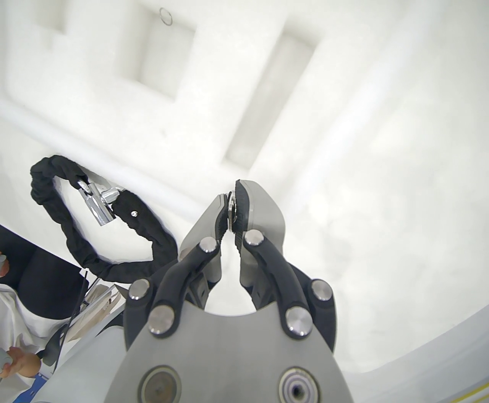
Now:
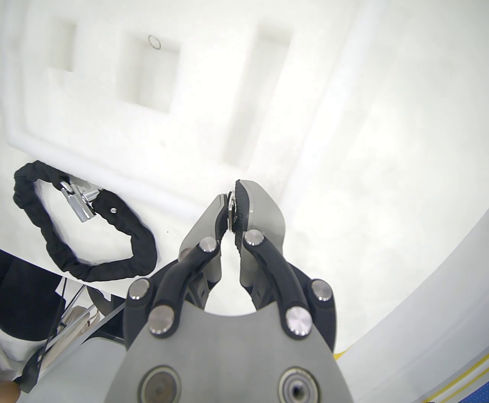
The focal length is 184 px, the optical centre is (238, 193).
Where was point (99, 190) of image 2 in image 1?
[119, 191]
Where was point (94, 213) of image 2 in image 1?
[113, 216]
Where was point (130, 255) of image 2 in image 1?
[151, 259]
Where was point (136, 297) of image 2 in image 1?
on the gripper
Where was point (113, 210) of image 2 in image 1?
[133, 213]
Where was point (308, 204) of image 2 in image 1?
[358, 224]
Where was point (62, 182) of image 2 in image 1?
[79, 182]
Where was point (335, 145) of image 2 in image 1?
[407, 156]
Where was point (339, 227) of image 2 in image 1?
[391, 252]
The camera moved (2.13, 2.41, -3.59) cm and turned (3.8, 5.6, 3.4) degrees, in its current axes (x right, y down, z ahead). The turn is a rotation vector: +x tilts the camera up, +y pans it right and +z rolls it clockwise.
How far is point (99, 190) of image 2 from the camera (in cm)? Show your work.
In image 1: (119, 191)
Lens distortion: small
Corrected for the turn = (119, 191) rotated by (-3.8, -5.6, -3.4) degrees = (92, 212)
Parallax in y = 212 - 190 = 22 px
Pixels from centre = 212 - 193 = 19 px
Depth = (focal length · move down - pixels from centre · move ahead) / parallax = (184 · 2.41 - 19 · (-3.59)) / 22 = (443.44 - (-68.21)) / 22 = 511.65 / 22 = 23.3 cm
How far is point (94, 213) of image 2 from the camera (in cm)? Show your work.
In image 1: (113, 216)
Lens distortion: small
Corrected for the turn = (113, 216) rotated by (-3.8, -5.6, -3.4) degrees = (85, 239)
Parallax in y = 239 - 213 = 26 px
Pixels from centre = 239 - 193 = 46 px
Depth = (focal length · move down - pixels from centre · move ahead) / parallax = (184 · 2.41 - 46 · (-3.59)) / 26 = (443.44 - (-165.14)) / 26 = 608.58 / 26 = 23.4 cm
